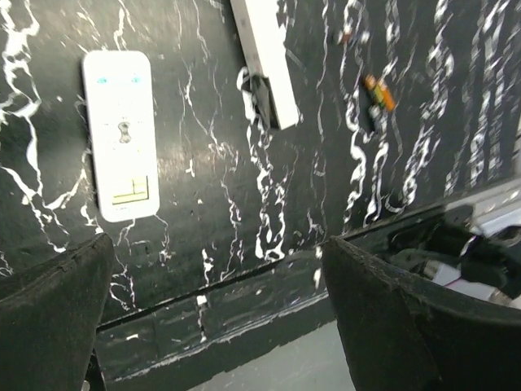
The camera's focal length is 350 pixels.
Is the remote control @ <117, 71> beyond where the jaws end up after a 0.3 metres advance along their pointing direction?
no

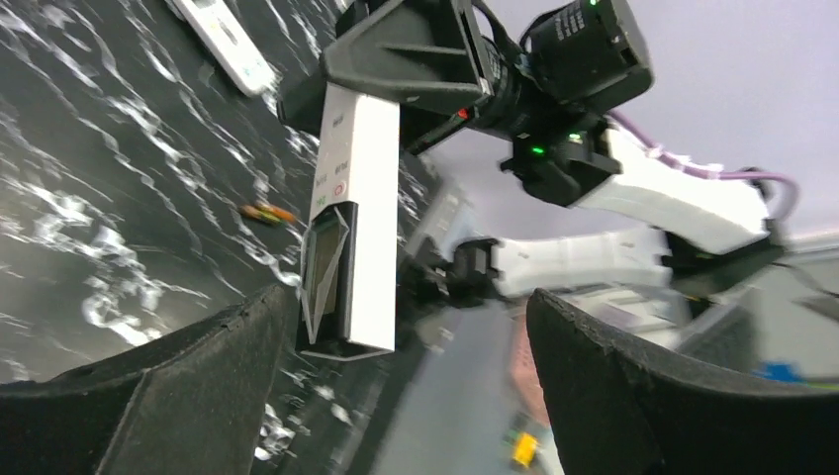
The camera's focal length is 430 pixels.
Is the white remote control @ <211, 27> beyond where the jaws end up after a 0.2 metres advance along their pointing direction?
yes

